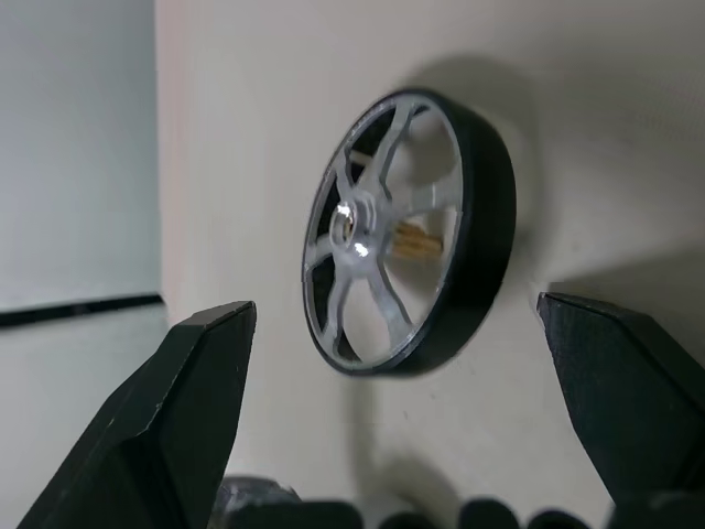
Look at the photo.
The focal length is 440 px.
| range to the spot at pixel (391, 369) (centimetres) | 10.6 |
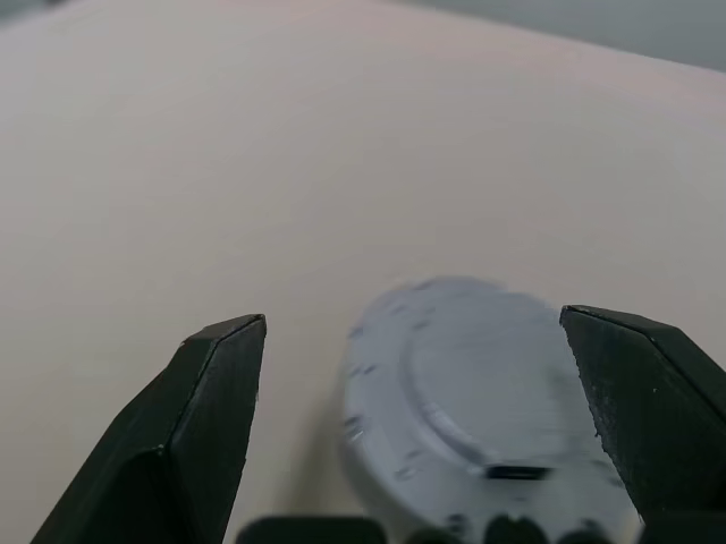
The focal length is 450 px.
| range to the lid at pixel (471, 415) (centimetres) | 9.8 |
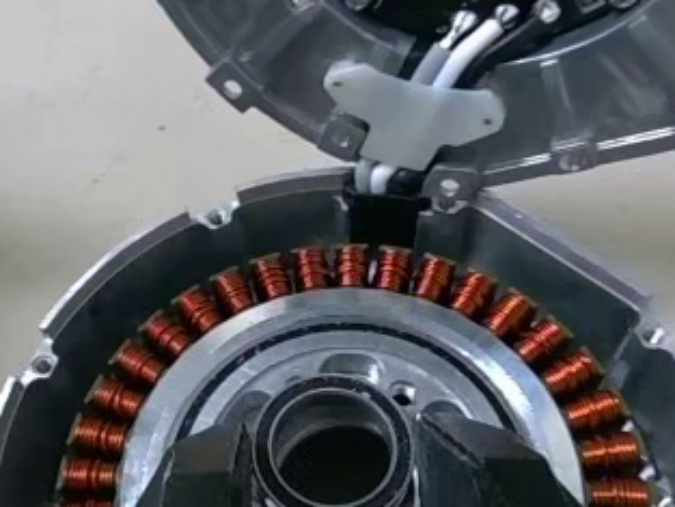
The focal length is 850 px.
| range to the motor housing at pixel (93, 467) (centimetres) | 11.1 |
